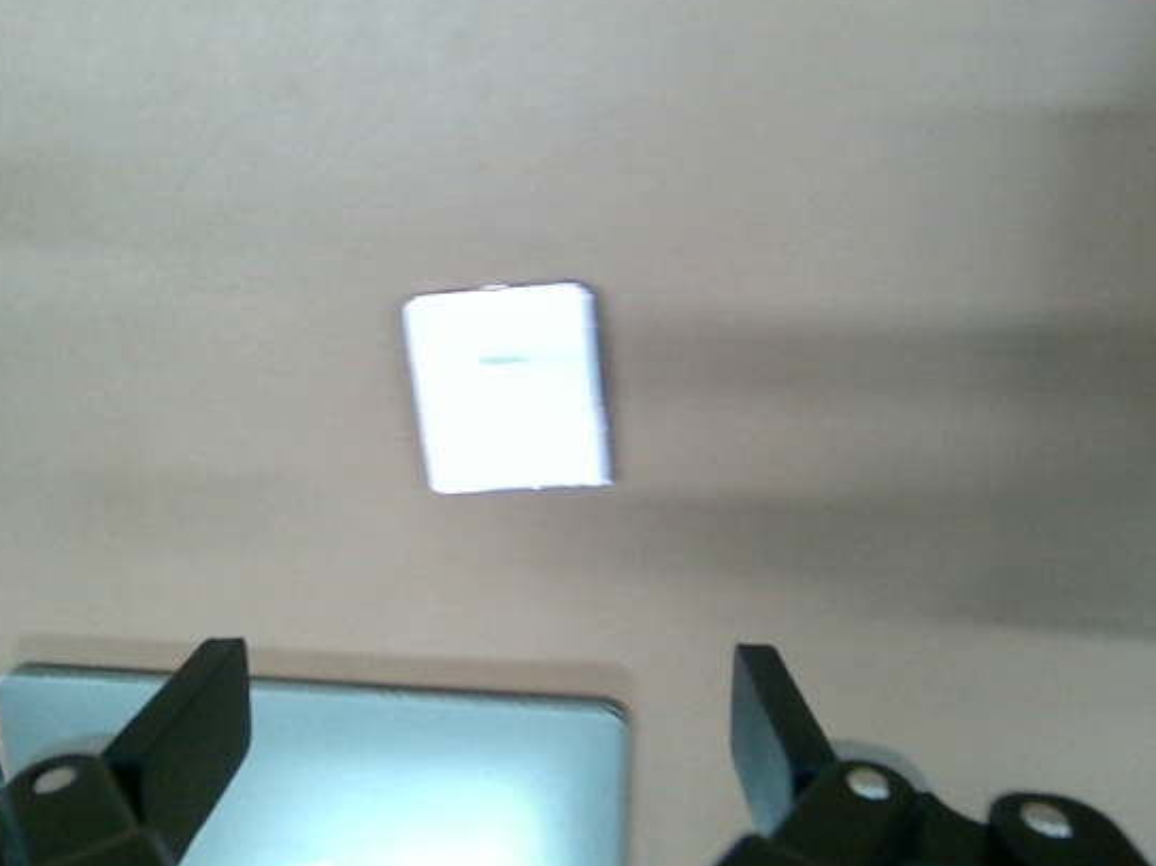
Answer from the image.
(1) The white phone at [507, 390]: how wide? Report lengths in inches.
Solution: approximately 3.2 in
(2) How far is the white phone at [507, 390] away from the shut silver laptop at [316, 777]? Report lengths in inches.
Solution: approximately 8.5 in
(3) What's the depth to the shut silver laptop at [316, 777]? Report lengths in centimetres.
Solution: approximately 39.6 cm
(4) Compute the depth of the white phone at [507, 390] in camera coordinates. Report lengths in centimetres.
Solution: approximately 35.2 cm
